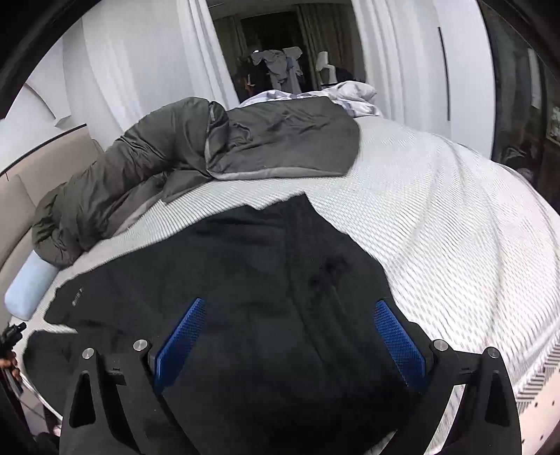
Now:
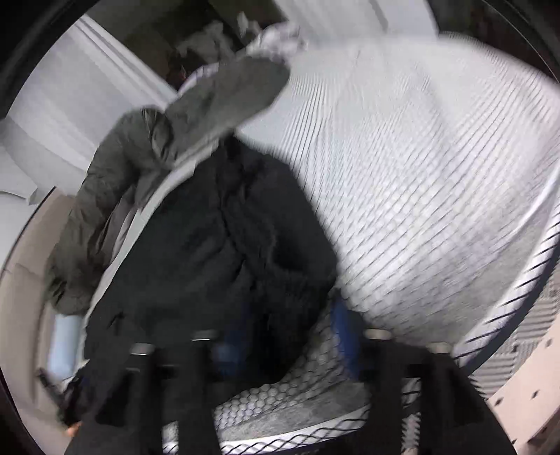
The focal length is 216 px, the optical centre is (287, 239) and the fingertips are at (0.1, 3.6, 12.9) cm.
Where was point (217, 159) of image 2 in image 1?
[289, 220]
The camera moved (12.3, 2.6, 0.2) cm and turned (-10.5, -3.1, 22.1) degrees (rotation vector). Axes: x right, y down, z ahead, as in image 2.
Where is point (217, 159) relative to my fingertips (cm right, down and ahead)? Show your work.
Same point in image 1: (289, 220)
Lens distortion: too large to triangulate
Estimated depth ≈ 30.9 cm
Right of the camera ≈ -10.9 cm
Down from the camera ≈ -12.4 cm
From the fingertips = (right, down, depth) - fingertips = (-10.9, -12.4, 30.9) - (0.1, 3.6, 12.9) = (-11.0, -16.0, 18.0) cm
Between the fingers? no
